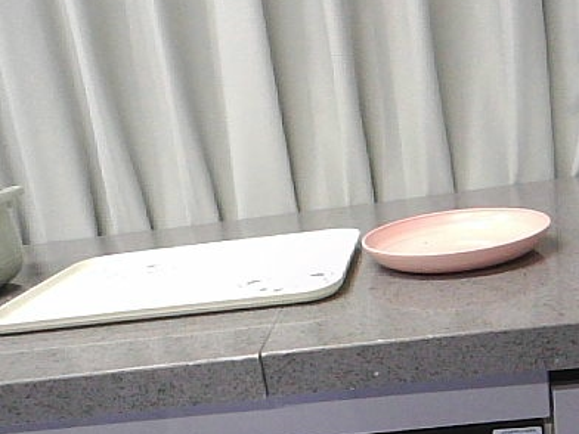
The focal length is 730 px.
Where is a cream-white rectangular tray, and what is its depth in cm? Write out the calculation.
Pixel: (318, 269)
Edge pixels: (13, 298), (349, 262)
Apparent size = √((349 − 13)² + (298 − 262)²) = 338 px
Actual size ≈ 37.7 cm
Depth = focal length × actual size / apparent size = 730 × 37.7 / 338 = 81.4 cm
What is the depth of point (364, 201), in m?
1.185
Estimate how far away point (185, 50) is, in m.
1.137
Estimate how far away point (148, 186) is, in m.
1.228
